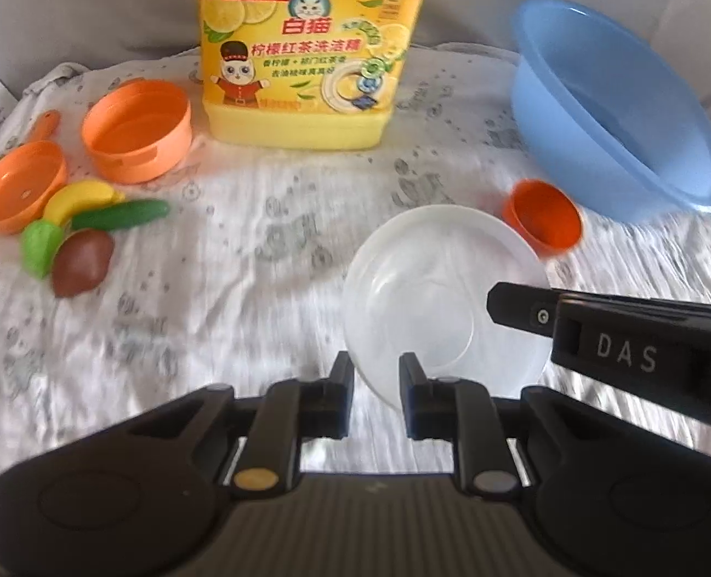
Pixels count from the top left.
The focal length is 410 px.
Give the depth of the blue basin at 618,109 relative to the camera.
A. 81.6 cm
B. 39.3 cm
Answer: B
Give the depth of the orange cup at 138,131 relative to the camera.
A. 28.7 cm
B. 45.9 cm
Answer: A
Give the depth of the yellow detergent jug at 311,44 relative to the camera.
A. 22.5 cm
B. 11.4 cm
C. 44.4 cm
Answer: A
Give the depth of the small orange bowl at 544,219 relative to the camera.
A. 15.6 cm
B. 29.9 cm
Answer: B
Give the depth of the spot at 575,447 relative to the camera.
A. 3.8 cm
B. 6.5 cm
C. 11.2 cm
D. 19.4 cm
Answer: B
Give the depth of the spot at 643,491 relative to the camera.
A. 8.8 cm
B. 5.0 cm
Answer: B
